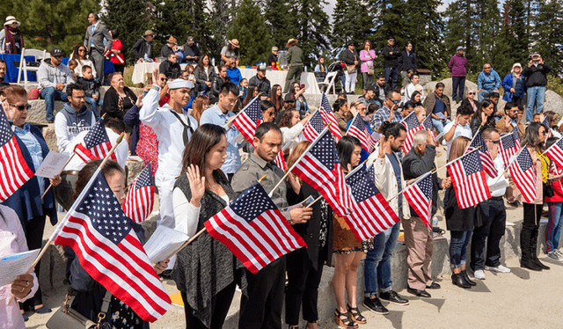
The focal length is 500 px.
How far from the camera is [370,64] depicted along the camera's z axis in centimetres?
1888

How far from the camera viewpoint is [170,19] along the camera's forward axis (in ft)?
113

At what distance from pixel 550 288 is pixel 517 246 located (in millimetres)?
1458

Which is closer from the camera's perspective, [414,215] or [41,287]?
[41,287]

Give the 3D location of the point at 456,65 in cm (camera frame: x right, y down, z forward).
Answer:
(626, -353, 1798)

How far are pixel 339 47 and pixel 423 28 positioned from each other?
6.80 meters

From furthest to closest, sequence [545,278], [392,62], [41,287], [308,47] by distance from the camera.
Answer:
[308,47] > [392,62] > [545,278] > [41,287]

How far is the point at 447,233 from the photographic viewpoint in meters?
8.98

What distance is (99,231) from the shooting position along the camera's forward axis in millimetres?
2871

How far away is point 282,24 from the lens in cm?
4150

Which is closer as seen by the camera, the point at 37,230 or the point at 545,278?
the point at 37,230

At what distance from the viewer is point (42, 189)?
5.09 m

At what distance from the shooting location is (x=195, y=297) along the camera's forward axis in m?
3.58

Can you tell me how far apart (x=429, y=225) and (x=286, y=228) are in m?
3.29

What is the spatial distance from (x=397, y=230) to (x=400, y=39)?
3557cm

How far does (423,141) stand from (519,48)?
152 feet

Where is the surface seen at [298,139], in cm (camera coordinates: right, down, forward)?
(29, -42, 846)

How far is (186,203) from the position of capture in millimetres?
3545

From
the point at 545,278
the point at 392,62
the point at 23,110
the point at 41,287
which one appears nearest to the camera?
the point at 23,110

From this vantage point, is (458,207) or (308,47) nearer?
(458,207)

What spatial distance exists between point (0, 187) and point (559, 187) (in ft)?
28.4

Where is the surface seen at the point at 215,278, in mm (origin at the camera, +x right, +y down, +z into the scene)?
(-489, 839, 3715)

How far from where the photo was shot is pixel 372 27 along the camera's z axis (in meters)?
41.4
